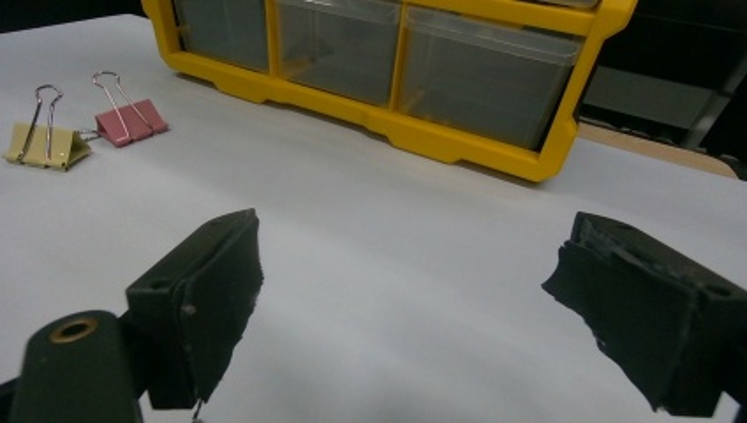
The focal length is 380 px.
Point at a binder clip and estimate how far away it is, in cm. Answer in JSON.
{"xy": [127, 124], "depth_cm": 28.9}
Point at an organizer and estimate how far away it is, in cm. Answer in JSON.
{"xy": [455, 74], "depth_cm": 27.8}
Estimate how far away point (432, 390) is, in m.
0.160
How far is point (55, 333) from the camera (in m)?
0.061
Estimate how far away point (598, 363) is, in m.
0.176
